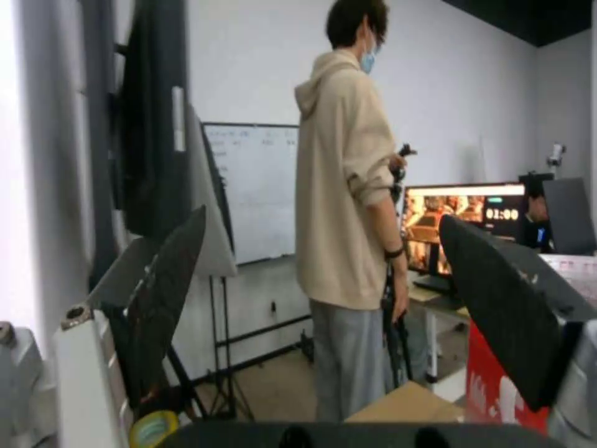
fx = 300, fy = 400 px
(1) What is the true 3D distance from the surface at <94, 71> to the surface at <423, 103>?
Solution: 13.7 ft
(2) Which of these two is further from the camera: the surface at <268, 91>, the surface at <471, 132>?
Solution: the surface at <471, 132>
(3) how far the surface at <471, 132> from the surface at <222, 61>
Solution: 12.4 ft
(4) Is the surface at <202, 46> at less than 5 ft from the camera? Reply YES or NO.
Solution: NO
(5) Checking: how far is the surface at <202, 46> from the surface at <504, 217>?
Solution: 8.2 ft
(6) What is the distance between the camera and the surface at <94, 71>?
Solution: 2.1 ft
